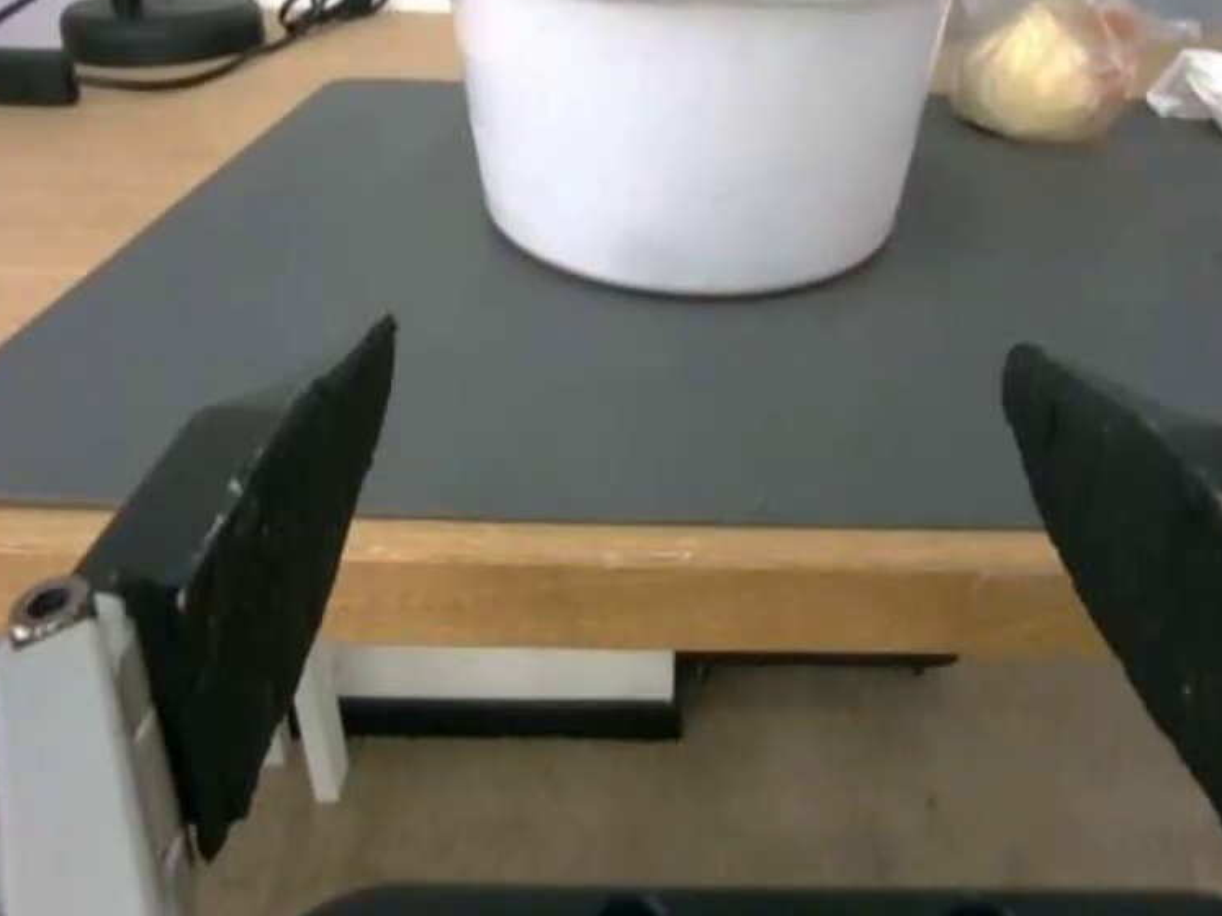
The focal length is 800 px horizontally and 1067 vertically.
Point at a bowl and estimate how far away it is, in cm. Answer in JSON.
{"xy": [699, 98], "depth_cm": 25.8}
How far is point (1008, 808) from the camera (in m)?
1.082
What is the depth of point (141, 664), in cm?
7.5
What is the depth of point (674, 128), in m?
0.263
